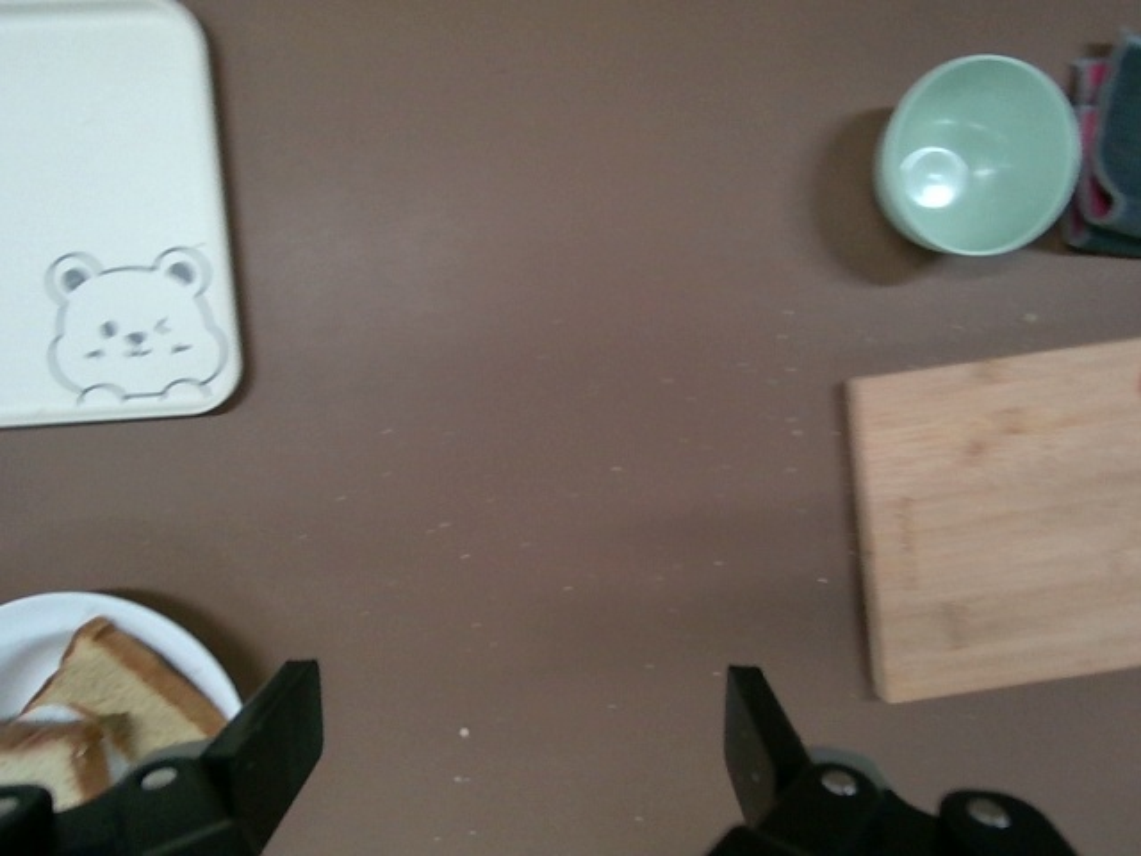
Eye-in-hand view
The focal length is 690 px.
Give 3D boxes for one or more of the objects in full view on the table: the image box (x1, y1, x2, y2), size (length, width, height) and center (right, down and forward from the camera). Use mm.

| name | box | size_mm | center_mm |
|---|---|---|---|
| light green bowl | [875, 55, 1080, 255] | [123, 114, 55] | [253, -172, 450] |

